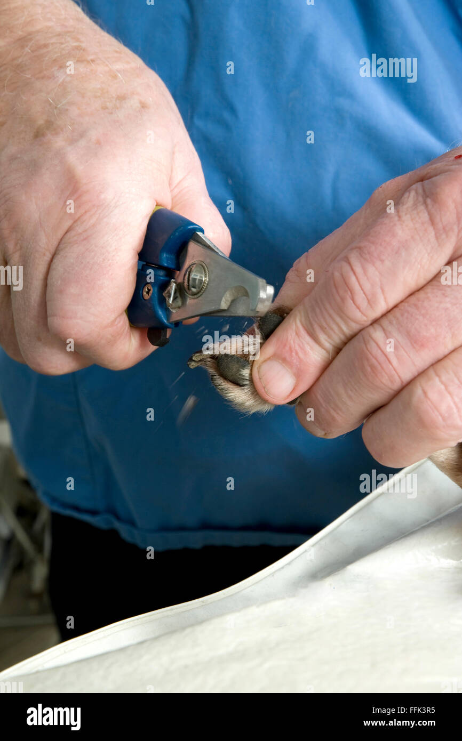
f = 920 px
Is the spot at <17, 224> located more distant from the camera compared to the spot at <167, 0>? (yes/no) No
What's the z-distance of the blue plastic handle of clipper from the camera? Around 290 millimetres.
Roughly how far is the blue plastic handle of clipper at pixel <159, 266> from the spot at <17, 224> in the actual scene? Estimated: 48 millimetres.
